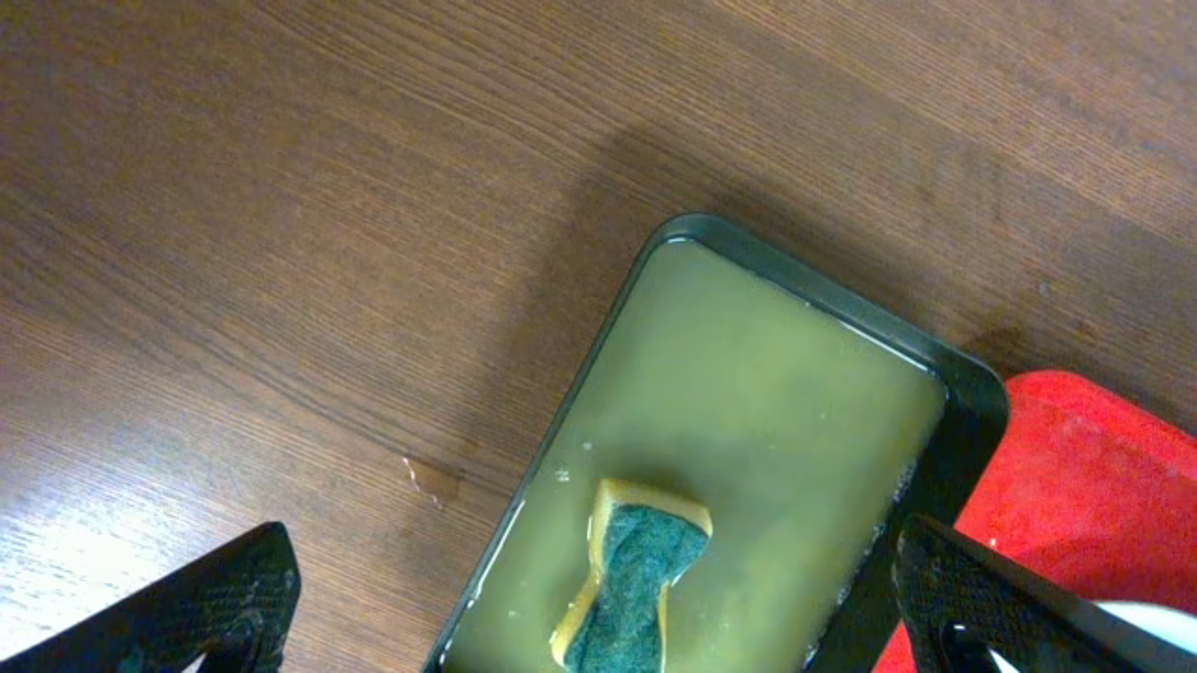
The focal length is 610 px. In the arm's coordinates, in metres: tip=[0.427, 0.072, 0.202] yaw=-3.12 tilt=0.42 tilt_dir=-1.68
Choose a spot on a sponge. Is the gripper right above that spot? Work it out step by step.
Sponge: pixel (649, 526)
Going straight down, the gripper lands at: (575, 392)
Gap right in the image: about 0.036 m
Gap up in the image: about -0.062 m
Image right, in the arm's axes = (cos(yaw), sin(yaw)) = (cos(-3.12), sin(-3.12)) = (-1.000, -0.022)
Image up, in the arm's axes = (-sin(yaw), cos(yaw)) = (0.022, -1.000)
Move = gap right * image right + gap up * image up = 0.036 * (-1.000, -0.022) + (-0.062) * (0.022, -1.000) = (-0.037, 0.061) m
Goal = tip + move = (0.427, 0.072) + (-0.037, 0.061) = (0.390, 0.133) m
Distance to move = sqrt((-0.037)^2 + 0.061^2) = 0.071 m
Lined up (within 0.02 m)? 0.071 >= 0.02, so no
